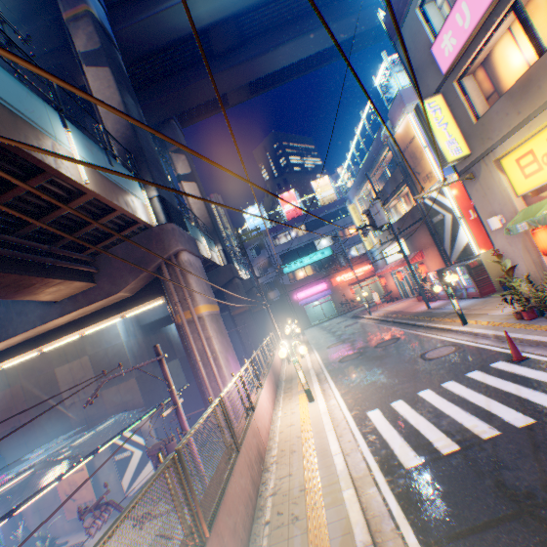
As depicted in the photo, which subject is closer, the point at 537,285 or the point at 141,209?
the point at 537,285

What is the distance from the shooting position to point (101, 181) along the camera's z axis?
36.0ft

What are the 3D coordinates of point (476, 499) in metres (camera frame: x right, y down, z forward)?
(2.98, 3.35, 4.59)

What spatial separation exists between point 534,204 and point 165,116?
29.5m

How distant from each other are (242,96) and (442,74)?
26708mm

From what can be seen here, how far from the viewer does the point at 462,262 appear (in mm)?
18975

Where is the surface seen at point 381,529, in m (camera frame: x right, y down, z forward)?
(1.63, 3.90, 4.67)

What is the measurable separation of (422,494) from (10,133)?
1121 cm

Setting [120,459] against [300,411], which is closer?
[300,411]

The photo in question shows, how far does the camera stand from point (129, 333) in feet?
84.2

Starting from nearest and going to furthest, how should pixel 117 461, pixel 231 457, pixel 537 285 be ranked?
pixel 231 457
pixel 537 285
pixel 117 461

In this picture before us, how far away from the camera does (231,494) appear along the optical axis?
520 cm

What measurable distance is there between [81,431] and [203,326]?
17.2 meters

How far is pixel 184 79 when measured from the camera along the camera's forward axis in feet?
89.5

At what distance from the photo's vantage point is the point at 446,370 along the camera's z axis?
9790 millimetres

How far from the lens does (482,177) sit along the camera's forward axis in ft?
36.8

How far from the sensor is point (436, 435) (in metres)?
6.59

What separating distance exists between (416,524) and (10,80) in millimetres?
12901

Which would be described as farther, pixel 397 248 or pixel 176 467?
pixel 397 248

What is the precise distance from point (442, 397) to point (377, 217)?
14270mm

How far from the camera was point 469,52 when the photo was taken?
978cm

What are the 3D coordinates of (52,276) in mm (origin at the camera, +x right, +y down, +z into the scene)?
(-8410, 152, 11692)

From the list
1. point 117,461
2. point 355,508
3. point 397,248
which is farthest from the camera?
point 397,248
